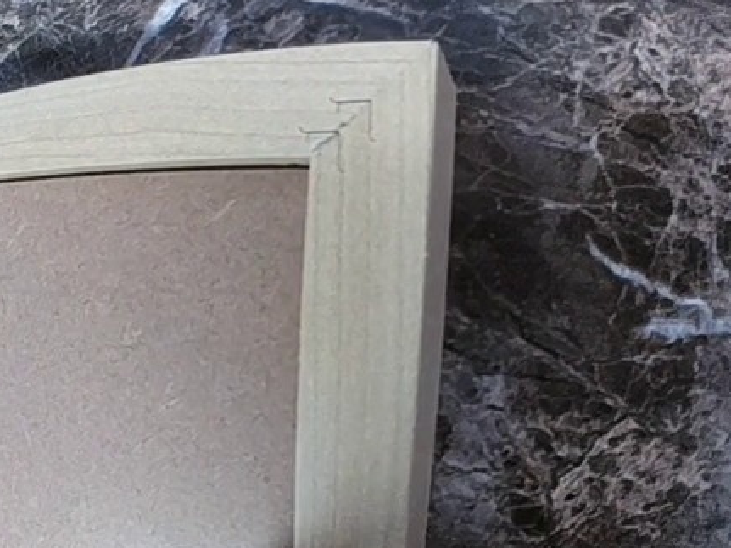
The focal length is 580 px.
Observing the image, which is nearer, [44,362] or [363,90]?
[363,90]

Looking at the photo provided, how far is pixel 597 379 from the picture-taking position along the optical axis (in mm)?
97

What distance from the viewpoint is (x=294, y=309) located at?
0.097m

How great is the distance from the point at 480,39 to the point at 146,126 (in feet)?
0.205

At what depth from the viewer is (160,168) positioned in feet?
0.328

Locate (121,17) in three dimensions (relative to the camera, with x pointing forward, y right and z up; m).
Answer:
(0.124, -0.059, 0.063)

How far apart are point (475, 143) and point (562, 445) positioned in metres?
0.057

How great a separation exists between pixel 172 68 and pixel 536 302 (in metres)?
0.075

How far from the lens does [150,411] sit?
0.341 feet

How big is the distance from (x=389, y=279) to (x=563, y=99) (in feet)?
0.160

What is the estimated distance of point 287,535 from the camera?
0.097 m

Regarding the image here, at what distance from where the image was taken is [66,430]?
0.109 metres

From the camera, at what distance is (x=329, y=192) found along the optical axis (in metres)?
0.085

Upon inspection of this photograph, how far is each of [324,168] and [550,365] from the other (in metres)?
0.052

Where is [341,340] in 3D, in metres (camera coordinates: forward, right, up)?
(0.085, -0.003, -0.010)

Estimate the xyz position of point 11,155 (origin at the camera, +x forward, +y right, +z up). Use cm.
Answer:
(10.4, -7.3, 2.6)

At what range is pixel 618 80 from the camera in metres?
0.096

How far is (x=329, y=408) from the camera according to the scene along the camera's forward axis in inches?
3.36

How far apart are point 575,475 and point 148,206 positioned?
0.094 meters

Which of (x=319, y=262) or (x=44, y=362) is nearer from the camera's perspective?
(x=319, y=262)
